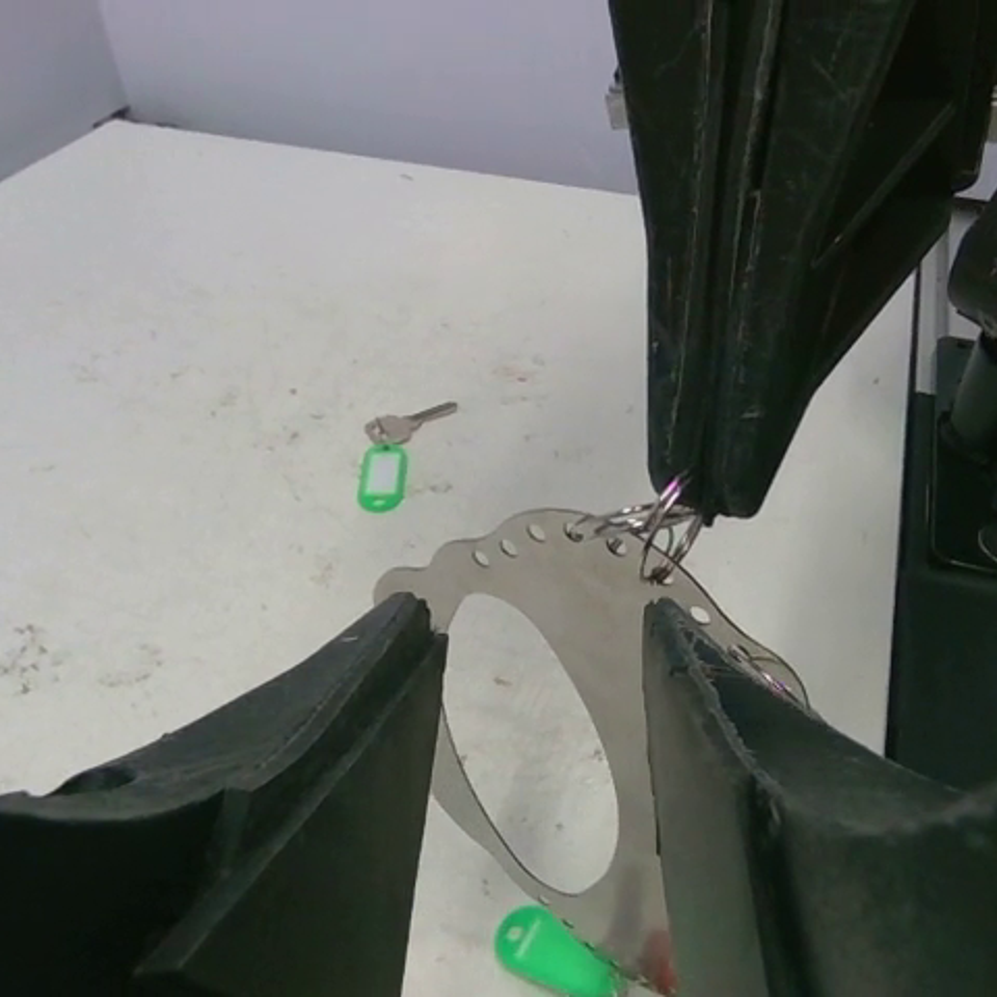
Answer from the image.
Counting pixel columns from the left edge, does the green tag at pixel (x=541, y=954) sit in a higher-numbered column than the green-tagged key at pixel (x=383, y=462)?
Answer: Yes
If someone viewed this photo upside down, would the green tag at pixel (x=541, y=954) look higher than the green-tagged key at pixel (x=383, y=462) to them?
Answer: Yes
Suppose scene points in front of the lens get negative z values. Which object's z is the minimum of the two, the green-tagged key at pixel (x=383, y=462) or the green tag at pixel (x=541, y=954)?
Answer: The green-tagged key
Which of the green tag at pixel (x=541, y=954) or the green-tagged key at pixel (x=383, y=462) would a right-to-left scan of the image pass over second?
Answer: The green-tagged key
If y grows downward from the top of the photo, does the green-tagged key at pixel (x=383, y=462) have a bigger y than the green tag at pixel (x=541, y=954)?
Answer: No
Suppose scene points in front of the lens get negative z values. Which object's z is the maximum of the two, the green-tagged key at pixel (x=383, y=462) or the green tag at pixel (x=541, y=954)?
Answer: The green tag
